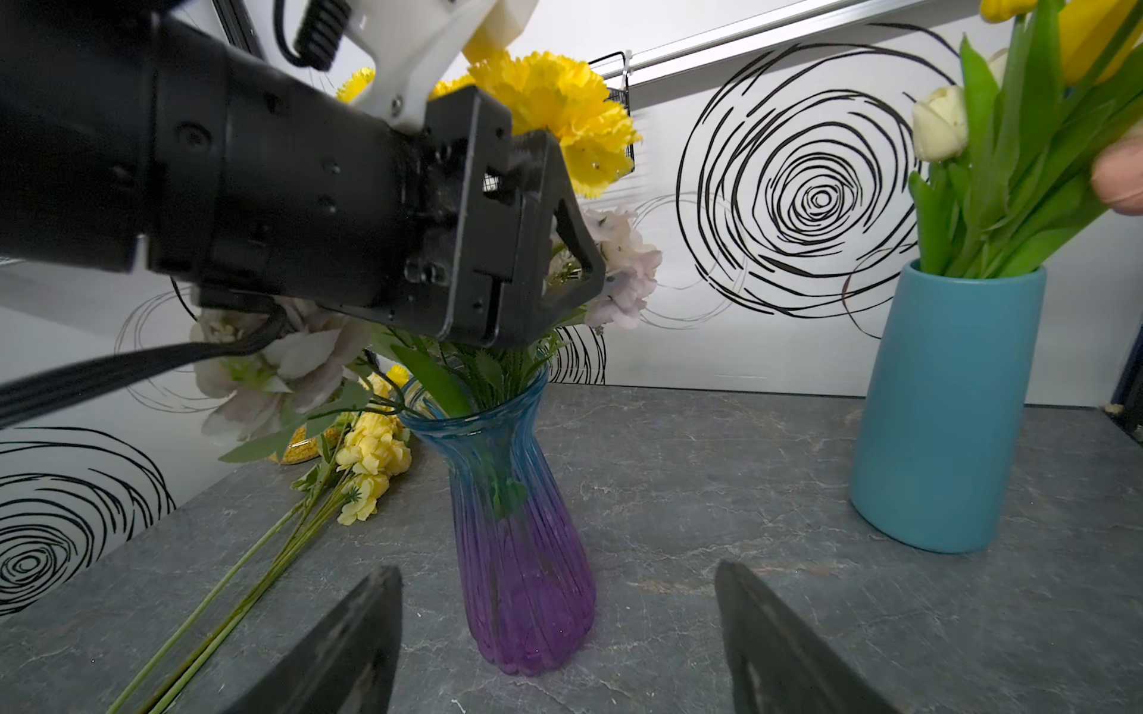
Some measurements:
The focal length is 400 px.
1. What's the biggest dimension of the plain teal vase? Use a full sentence.
Physically, the plain teal vase is about 20.6 centimetres in length.
2. What distance is the stem located at (x=133, y=685) from the camera at? Use a full sentence.
Judging by eye, the stem located at (x=133, y=685) is 35.5 centimetres from the camera.
3. Range to the plain teal vase? Use a full sentence.
The z-distance from the camera to the plain teal vase is 28.9 centimetres.
4. What is the distance between the camera and the bouquet located at (x=1014, y=187)? Use a full sentence.
In this image, the depth of the bouquet located at (x=1014, y=187) is roughly 22.4 centimetres.
